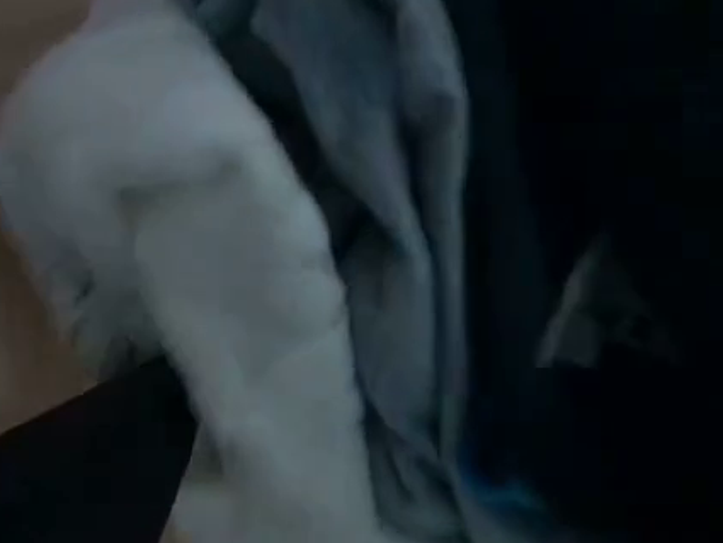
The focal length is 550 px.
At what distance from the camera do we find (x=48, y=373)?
0.117 metres

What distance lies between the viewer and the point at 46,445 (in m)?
0.064

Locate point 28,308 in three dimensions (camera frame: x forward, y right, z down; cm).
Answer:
(11.7, -7.1, 0.8)

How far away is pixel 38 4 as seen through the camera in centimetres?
13.1

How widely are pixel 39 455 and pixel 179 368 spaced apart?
0.028m

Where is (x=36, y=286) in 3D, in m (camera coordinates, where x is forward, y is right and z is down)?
(0.119, -0.071, 0.003)

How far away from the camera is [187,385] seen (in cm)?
8.8

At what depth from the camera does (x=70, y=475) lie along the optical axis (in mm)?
63

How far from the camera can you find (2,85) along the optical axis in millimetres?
122

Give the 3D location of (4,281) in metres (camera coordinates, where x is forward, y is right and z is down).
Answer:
(0.115, -0.076, 0.002)

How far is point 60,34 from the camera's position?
133 millimetres

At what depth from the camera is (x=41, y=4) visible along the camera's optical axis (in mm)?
132

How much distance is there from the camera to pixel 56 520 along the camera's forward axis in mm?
61

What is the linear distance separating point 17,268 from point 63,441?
0.223 feet
